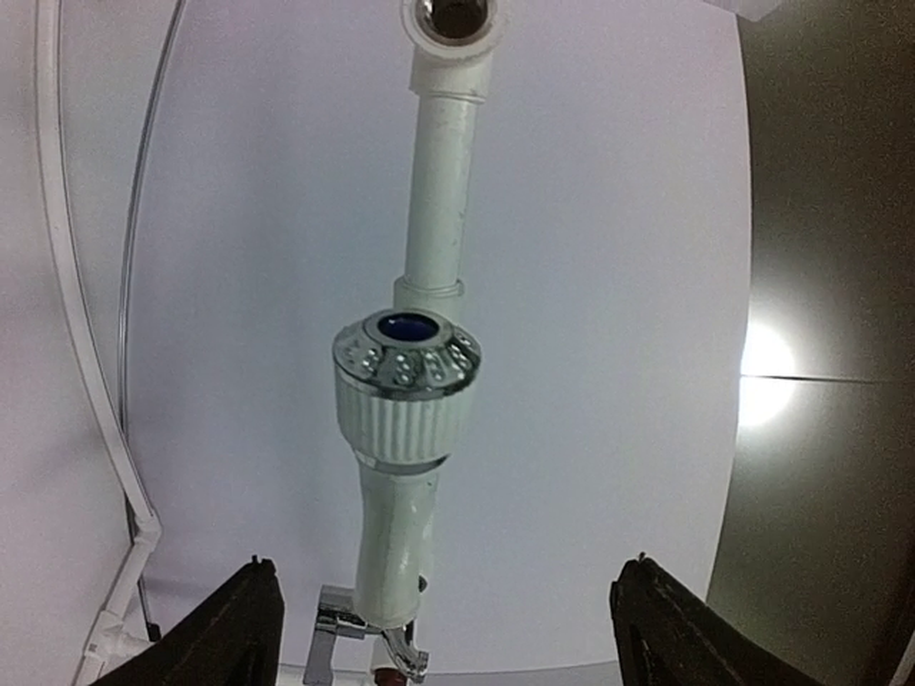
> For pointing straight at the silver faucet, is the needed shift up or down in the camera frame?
down
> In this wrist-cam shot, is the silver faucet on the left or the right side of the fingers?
left
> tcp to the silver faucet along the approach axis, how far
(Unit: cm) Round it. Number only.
9
